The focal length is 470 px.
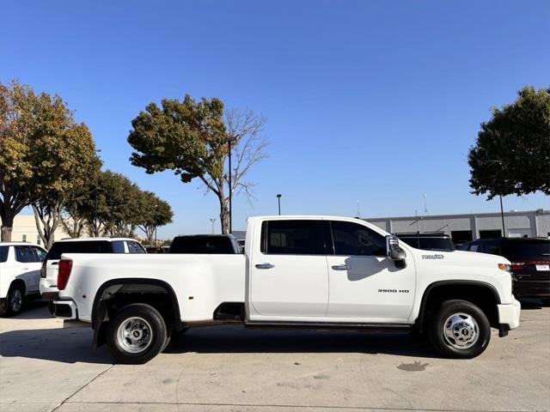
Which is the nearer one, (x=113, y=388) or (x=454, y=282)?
(x=113, y=388)

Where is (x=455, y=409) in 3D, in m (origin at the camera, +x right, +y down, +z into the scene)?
(1.80, 2.04, 4.66)

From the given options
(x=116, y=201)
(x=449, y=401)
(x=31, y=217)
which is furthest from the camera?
(x=31, y=217)

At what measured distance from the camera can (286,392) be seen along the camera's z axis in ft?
17.1

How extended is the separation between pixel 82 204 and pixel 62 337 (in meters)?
32.5

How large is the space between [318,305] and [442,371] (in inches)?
69.8

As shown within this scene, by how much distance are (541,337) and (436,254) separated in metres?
3.09

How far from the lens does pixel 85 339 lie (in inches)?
331

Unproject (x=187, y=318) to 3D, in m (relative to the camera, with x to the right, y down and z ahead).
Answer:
(-1.21, 1.57, 6.45)

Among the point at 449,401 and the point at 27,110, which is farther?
the point at 27,110

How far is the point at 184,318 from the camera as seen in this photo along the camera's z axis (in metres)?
6.46

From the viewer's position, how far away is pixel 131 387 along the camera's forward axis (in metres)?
5.45

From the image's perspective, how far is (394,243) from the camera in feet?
20.6

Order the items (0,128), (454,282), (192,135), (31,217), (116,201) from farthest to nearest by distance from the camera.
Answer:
(31,217) → (116,201) → (192,135) → (0,128) → (454,282)

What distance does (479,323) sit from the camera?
253 inches

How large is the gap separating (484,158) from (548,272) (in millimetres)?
18205

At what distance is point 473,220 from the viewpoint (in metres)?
54.6

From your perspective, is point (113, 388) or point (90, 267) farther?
point (90, 267)

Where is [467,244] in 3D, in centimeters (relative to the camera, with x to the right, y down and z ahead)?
(602, 120, 1457)

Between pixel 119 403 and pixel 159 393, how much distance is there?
48 cm

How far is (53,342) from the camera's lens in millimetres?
8133

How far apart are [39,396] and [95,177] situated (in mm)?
34184

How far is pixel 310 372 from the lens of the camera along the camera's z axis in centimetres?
593
